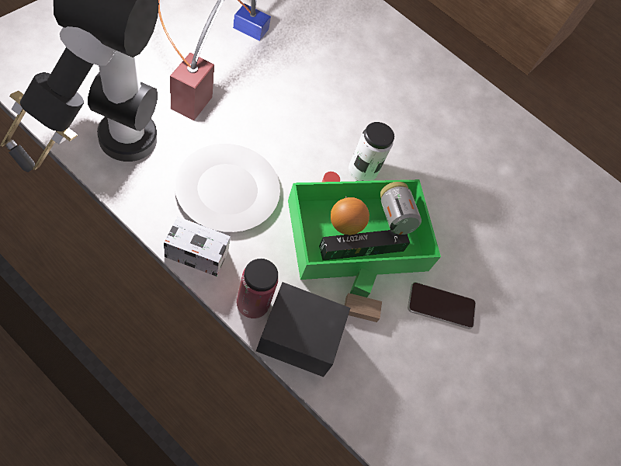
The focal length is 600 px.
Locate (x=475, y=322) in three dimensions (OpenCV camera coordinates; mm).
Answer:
(364, 198, 1331)

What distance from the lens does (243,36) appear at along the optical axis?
1.611 metres

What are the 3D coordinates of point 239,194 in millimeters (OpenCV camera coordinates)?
(-161, -87, 1369)

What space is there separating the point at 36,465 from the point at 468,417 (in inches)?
51.57

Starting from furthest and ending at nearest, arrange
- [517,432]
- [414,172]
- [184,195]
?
1. [414,172]
2. [184,195]
3. [517,432]

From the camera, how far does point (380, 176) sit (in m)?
1.474

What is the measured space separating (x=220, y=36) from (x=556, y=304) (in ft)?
3.542

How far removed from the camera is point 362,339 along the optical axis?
1262mm

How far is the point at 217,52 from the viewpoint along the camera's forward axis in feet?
5.141

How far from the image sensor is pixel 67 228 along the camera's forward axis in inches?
85.41

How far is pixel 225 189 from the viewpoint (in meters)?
1.369

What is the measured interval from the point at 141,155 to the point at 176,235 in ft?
0.815

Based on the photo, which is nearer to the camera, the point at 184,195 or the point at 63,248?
the point at 184,195

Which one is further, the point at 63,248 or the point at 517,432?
the point at 63,248

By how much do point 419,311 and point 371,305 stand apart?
113 mm

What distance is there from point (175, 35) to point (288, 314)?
2.766ft

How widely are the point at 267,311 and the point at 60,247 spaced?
46.91 inches

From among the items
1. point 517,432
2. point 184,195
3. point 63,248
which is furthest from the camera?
point 63,248

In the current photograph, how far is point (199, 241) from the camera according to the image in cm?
122.4

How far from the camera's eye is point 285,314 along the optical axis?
3.816 feet

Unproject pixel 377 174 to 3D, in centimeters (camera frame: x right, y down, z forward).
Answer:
(16.1, -14.1, 144.8)

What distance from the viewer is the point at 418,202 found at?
4.587 feet

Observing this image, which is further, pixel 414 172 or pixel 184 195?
pixel 414 172
